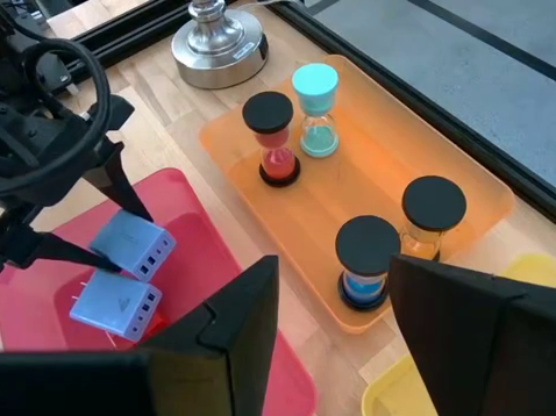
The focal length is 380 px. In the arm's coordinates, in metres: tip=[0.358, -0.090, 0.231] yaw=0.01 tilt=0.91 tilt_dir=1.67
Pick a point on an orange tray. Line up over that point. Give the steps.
Orange tray: pixel (393, 150)
Going straight down, the gripper lands at: (349, 380)
Error right in the image ≈ 0.064 m
Error up in the image ≈ 0.240 m
Image right, in the arm's axes = (cos(yaw), sin(yaw)) = (cos(0.01), sin(0.01)) = (1.000, 0.010)
Image up, in the arm's axes = (-sin(yaw), cos(yaw)) = (-0.010, 1.000)
Move = error right × image right + error up × image up = 0.064 × (1.000, 0.010) + 0.240 × (-0.010, 1.000) = (0.062, 0.241) m
Target = tip + move = (0.358, -0.090) + (0.062, 0.241) = (0.420, 0.151) m
Distance to move = √(0.062² + 0.241²) = 0.249 m
Lined up already (within 0.02 m)? 0.249 ≥ 0.02, so no
